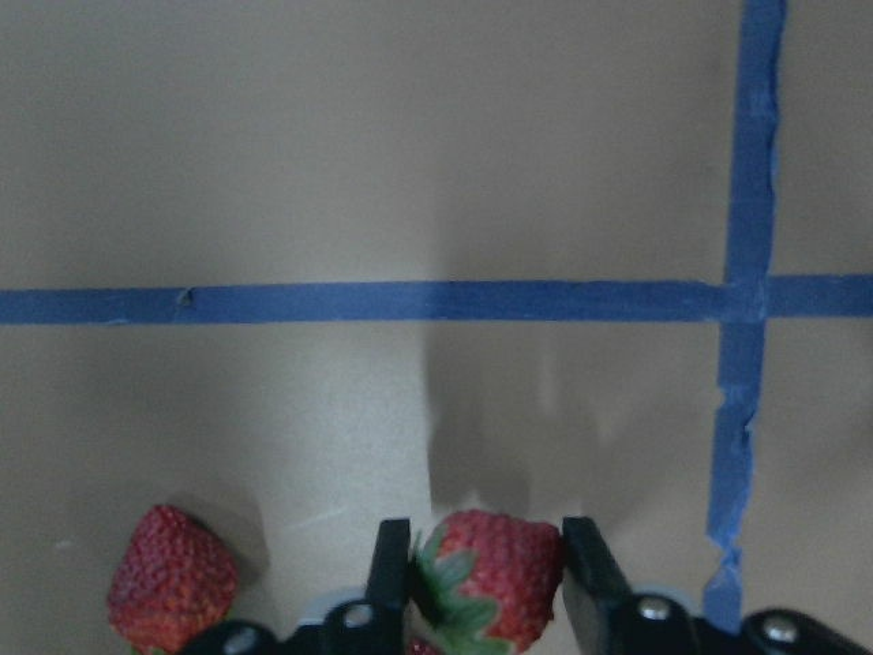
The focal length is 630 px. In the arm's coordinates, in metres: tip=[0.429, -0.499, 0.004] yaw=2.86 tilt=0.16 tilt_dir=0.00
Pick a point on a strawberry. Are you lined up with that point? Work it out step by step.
Strawberry: at (173, 583)
Where the gripper would land: (486, 557)
Gap right in the picture ≈ -0.078 m
Gap up in the picture ≈ -0.004 m
Picture right, in the arm's axes = (cos(yaw), sin(yaw)) = (cos(2.86), sin(2.86)) = (-0.961, 0.278)
Picture up, in the arm's axes = (-sin(yaw), cos(yaw)) = (-0.278, -0.961)
Move = gap right × picture right + gap up × picture up = -0.078 × (-0.961, 0.278) + (-0.004) × (-0.278, -0.961) = (0.076, -0.018) m
New position = tip + move = (0.429, -0.499) + (0.076, -0.018) = (0.505, -0.517) m
Length of the move = √(0.076² + (-0.018)²) = 0.078 m
Lined up (within 0.02 m)? 0.078 ≥ 0.02, so no
